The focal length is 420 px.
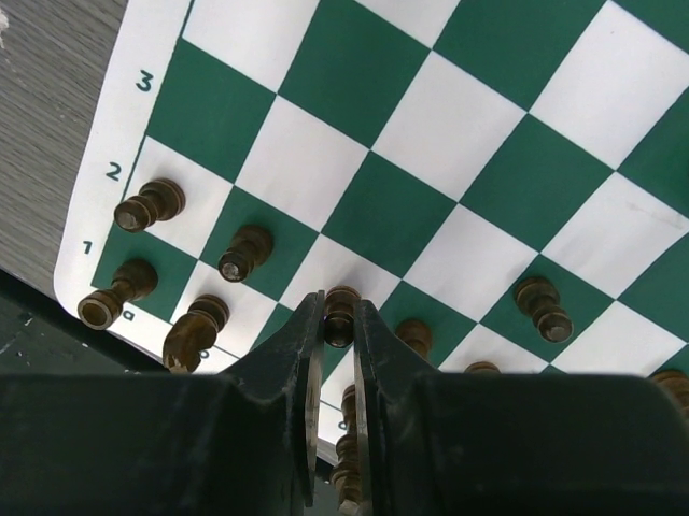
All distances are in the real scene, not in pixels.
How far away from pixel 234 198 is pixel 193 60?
0.048 meters

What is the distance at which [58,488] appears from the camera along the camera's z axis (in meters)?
0.029

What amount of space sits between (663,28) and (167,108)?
0.159 m

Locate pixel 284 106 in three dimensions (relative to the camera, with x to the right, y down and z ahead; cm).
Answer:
(-2.1, -5.1, 14.4)

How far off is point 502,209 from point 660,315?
7.7cm

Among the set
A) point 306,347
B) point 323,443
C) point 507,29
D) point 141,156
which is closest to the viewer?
point 306,347

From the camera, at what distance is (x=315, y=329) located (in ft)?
0.368

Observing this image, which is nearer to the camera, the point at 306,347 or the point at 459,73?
the point at 306,347

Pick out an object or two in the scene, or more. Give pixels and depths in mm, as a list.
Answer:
- board (431,119): 140 mm
- dark pawn (341,316): 149 mm

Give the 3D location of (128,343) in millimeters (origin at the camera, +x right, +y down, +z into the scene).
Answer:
(-102, 40, 197)

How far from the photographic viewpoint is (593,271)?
15.6 centimetres

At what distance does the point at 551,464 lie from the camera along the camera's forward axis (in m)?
0.030

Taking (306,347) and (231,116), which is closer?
(306,347)

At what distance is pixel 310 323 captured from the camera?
0.379 feet

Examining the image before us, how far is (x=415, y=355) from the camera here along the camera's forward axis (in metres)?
0.093

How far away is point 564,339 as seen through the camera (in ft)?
0.460

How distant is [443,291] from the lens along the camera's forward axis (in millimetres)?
166

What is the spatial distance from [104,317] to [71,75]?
3.43 inches
